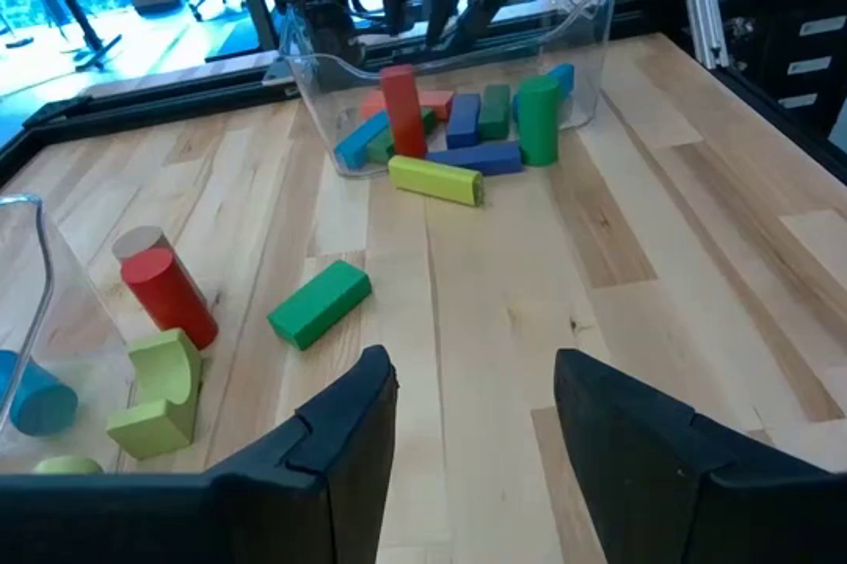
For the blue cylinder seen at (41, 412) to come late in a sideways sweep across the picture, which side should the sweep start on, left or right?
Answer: right
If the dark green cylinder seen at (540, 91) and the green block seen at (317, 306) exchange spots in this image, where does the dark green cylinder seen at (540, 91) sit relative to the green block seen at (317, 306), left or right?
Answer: left
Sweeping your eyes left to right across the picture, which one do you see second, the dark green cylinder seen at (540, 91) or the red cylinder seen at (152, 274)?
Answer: the dark green cylinder
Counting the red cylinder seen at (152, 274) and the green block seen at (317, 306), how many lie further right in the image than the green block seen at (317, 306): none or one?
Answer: none
